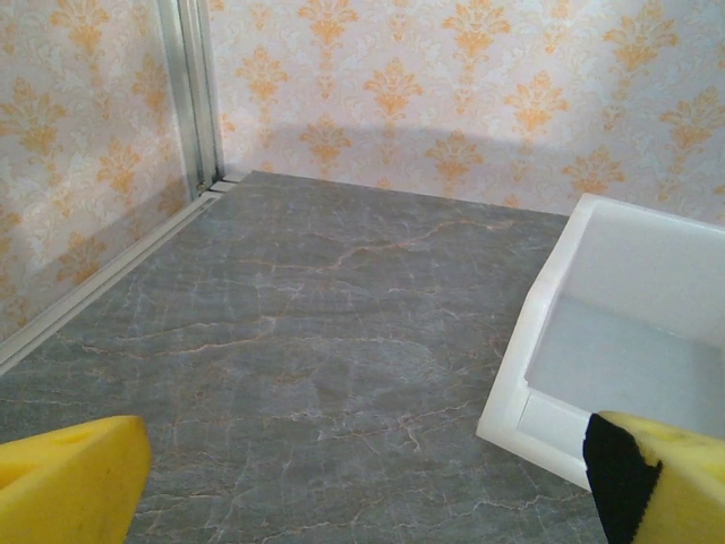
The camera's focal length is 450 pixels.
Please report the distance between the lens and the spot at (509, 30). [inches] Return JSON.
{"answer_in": 15.9}
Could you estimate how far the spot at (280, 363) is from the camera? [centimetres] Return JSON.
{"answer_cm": 26.3}
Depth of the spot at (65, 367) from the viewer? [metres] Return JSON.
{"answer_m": 0.251}
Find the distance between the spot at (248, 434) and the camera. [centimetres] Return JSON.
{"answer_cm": 22.1}
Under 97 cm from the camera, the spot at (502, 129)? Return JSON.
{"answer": true}
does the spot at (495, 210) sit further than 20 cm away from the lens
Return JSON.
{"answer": true}
